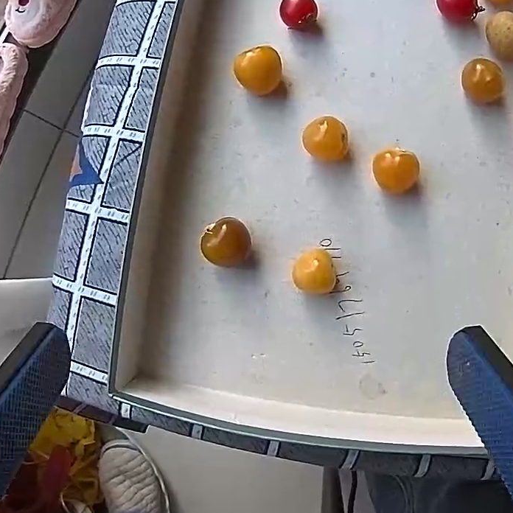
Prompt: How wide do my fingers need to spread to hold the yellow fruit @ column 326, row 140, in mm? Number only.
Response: 21

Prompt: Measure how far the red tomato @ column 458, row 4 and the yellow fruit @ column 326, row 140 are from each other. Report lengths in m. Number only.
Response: 0.108

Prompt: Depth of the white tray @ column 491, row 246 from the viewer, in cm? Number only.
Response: 20.8

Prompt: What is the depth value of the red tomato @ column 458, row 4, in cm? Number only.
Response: 21.1

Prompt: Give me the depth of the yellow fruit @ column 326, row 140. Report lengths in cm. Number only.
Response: 20.5

